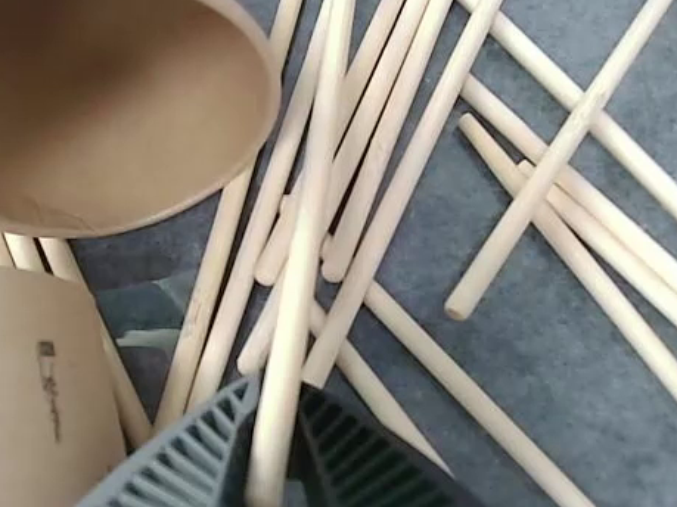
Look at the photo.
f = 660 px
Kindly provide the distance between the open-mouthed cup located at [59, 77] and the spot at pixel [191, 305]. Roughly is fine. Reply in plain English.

The distance of the open-mouthed cup located at [59, 77] from the spot at pixel [191, 305] is about 0.07 metres.

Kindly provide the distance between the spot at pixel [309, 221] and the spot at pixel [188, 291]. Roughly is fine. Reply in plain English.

The distance of the spot at pixel [309, 221] from the spot at pixel [188, 291] is about 0.05 metres.

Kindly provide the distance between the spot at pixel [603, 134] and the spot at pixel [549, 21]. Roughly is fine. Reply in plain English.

The distance of the spot at pixel [603, 134] from the spot at pixel [549, 21] is about 0.04 metres.

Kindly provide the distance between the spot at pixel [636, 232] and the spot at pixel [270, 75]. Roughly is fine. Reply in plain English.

The distance of the spot at pixel [636, 232] from the spot at pixel [270, 75] is about 0.09 metres.

